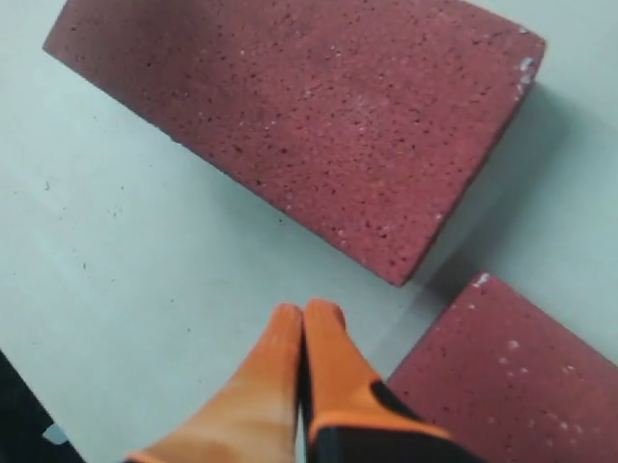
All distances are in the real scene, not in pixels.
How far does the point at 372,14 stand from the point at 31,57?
0.263 meters

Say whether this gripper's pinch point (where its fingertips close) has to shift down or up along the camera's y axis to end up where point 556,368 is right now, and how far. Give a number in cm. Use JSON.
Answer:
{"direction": "down", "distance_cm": 2.6}

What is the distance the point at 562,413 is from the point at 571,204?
97 millimetres

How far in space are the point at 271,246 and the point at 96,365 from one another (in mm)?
143

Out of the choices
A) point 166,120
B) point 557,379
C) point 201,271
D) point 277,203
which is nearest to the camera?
point 557,379

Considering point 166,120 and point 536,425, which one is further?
point 166,120

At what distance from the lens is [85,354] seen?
1.016ft

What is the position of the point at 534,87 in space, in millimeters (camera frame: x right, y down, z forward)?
(111, -61, 235)

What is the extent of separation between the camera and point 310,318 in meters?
0.104

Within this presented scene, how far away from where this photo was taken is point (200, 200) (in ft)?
0.953

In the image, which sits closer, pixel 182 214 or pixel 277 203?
pixel 277 203

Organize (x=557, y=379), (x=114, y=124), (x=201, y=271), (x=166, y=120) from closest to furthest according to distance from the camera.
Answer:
(x=557, y=379) < (x=166, y=120) < (x=201, y=271) < (x=114, y=124)

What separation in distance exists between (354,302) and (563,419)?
0.108 metres

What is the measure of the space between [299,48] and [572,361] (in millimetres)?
172

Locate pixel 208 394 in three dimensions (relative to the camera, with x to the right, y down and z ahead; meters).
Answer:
(-0.058, 0.107, 0.278)

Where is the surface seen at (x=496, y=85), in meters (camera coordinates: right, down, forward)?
(0.077, -0.051, 0.194)

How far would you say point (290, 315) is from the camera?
0.345 feet

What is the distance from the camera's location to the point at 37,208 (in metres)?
0.332

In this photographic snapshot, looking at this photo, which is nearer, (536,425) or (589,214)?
(536,425)

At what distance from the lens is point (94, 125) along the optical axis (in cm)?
32.1

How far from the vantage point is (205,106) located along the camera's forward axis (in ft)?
0.779

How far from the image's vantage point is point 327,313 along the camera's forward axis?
108 mm

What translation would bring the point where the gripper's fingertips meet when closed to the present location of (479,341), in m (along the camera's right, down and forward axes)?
(0.067, 0.019, 0.066)

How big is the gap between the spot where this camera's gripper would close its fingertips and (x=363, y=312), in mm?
137

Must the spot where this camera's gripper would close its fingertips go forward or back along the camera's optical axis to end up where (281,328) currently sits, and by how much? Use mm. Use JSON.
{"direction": "back", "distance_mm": 21}

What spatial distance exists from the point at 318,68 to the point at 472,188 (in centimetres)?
9.7

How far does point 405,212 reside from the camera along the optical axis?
7.92 inches
